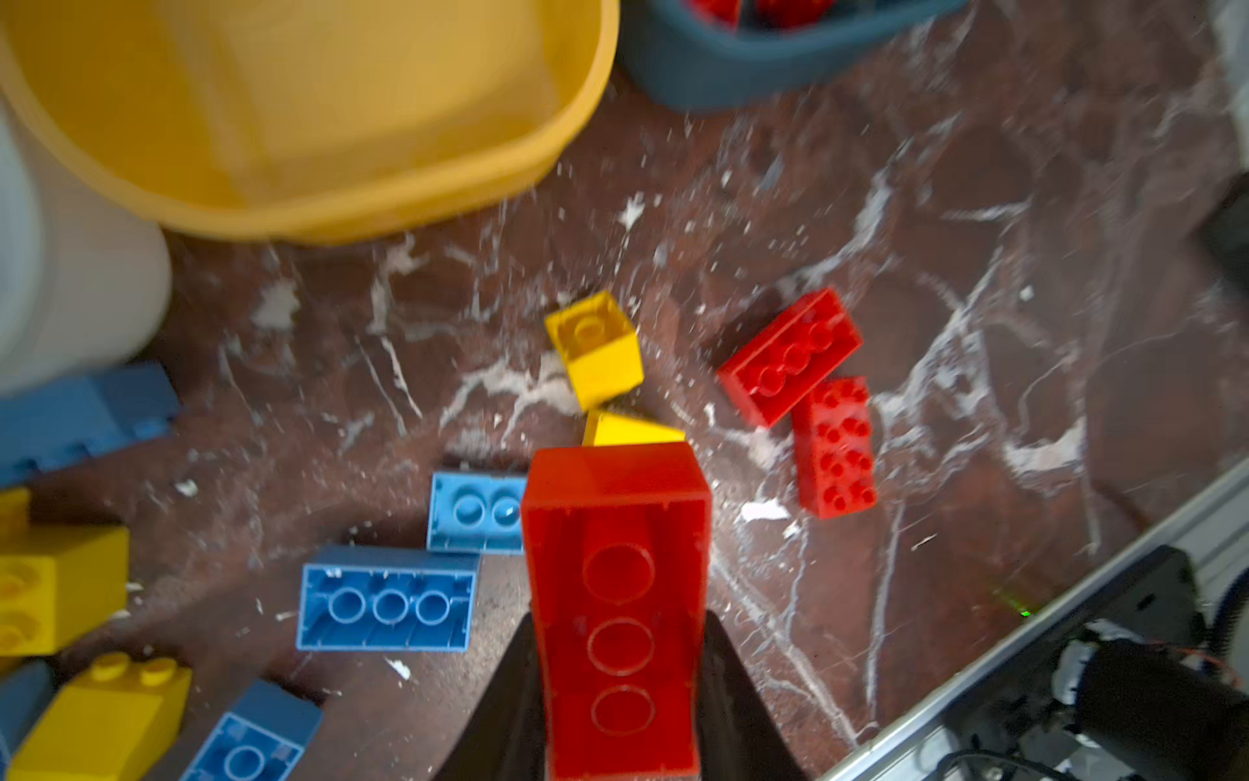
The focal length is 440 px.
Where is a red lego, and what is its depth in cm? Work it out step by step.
Pixel: (618, 506)
Edge pixels: (533, 613), (704, 608)
Apparent size = √((704 − 533)² + (613 − 608)²) = 171 px
True size ≈ 3.0 cm
Distance from the camera = focal length × true size / apparent size = 440 × 3.0 / 171 = 7.7 cm
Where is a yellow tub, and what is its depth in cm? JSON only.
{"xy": [306, 120], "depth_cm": 17.6}
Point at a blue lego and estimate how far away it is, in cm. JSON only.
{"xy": [384, 597], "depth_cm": 18.0}
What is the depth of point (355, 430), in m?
0.190
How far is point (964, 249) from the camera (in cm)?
24.9
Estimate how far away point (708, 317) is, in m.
0.221
